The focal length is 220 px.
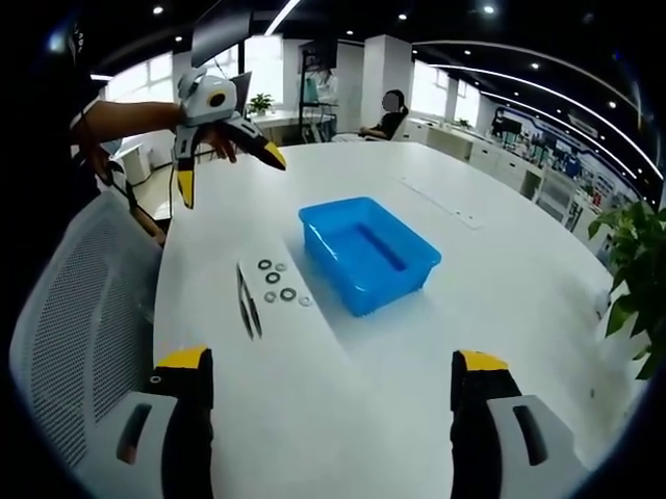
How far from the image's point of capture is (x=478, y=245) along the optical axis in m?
0.35

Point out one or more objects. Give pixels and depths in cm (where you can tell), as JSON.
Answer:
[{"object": "mesh chair", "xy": [73, 312]}, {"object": "blue plastic container", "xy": [367, 253], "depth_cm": 31.7}]

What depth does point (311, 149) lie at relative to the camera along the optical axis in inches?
31.29

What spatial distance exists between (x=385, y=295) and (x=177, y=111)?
0.38 metres

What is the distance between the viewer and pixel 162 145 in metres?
2.95

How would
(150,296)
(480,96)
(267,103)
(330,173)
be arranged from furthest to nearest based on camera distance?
(480,96) > (267,103) > (330,173) > (150,296)

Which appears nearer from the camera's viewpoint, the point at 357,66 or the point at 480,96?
the point at 357,66

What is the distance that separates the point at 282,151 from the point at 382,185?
46.1 cm

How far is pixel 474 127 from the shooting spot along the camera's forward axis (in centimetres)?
444.0

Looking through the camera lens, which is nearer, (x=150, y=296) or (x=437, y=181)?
(x=150, y=296)

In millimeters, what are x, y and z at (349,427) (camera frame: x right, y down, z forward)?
(12, 147, 144)

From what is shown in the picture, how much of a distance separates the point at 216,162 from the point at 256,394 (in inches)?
31.80

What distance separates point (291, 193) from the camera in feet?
1.53

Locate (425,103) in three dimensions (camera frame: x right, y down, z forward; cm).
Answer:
(213.0, -359.0, 402.5)

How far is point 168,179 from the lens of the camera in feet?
8.85

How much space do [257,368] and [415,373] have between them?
0.503 feet

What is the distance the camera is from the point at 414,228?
383mm

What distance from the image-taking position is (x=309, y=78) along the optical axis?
157.5 centimetres
